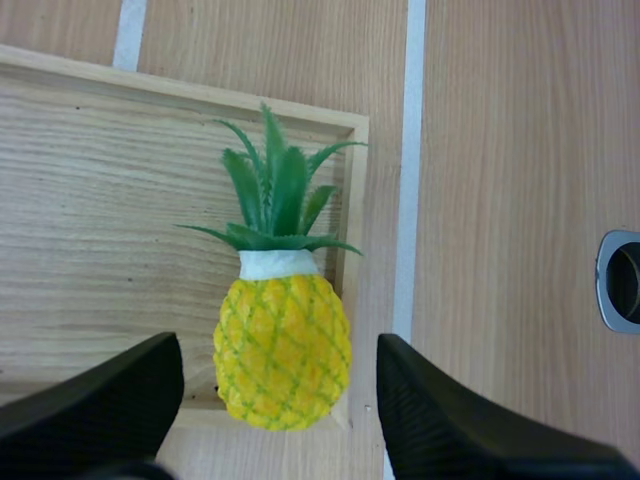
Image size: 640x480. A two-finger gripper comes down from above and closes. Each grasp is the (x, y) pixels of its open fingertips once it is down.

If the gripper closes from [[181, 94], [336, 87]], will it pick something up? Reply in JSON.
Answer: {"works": false, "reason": "misses"}

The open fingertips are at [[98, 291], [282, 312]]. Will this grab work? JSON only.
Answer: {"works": false, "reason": "finger_hits_object"}

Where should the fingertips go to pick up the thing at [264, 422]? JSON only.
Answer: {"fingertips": [[193, 278], [363, 284]]}

